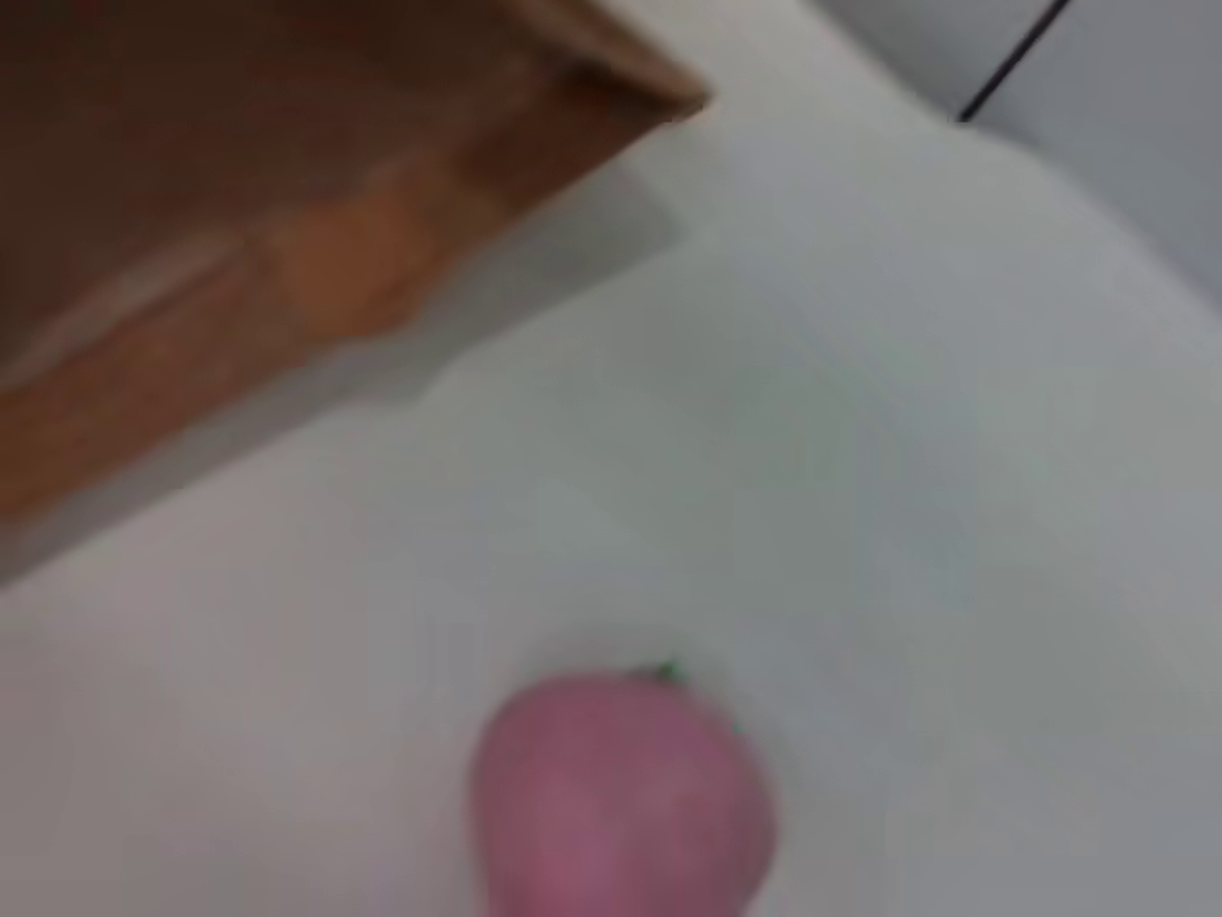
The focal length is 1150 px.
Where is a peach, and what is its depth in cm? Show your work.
Position in the image: (621, 805)
Edges: (468, 793), (768, 793)
Span in the image = 768 - 468 = 300 px
Real span ~ 6.5 cm
Distance from the camera = focal length * real span / span in the image = 1150 * 6.5 / 300 = 24.9 cm
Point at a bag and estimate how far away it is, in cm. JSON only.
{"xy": [289, 213], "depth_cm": 29.8}
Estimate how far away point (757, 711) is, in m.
0.296
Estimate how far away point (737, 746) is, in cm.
24.7
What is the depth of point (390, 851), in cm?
25.9
